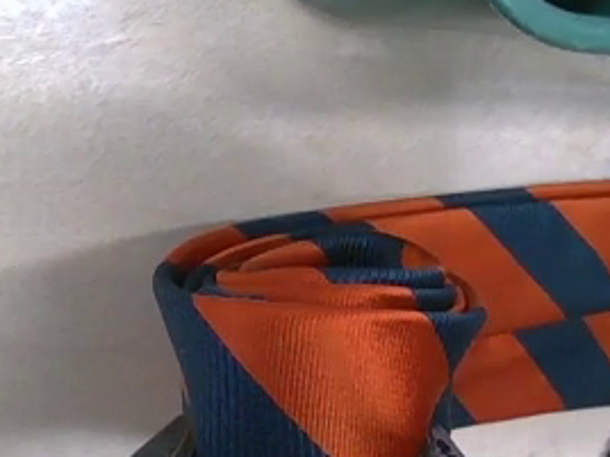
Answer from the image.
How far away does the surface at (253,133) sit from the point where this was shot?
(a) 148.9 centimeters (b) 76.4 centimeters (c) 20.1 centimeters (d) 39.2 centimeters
(c)
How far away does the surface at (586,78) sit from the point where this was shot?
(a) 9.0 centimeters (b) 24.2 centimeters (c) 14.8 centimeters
(b)
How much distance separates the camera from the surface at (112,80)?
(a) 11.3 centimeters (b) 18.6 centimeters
(b)
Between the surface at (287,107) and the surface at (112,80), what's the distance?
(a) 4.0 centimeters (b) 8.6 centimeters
(a)
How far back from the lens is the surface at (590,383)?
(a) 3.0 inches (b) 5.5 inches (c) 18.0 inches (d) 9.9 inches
(d)
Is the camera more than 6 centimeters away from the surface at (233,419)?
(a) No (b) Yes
(b)
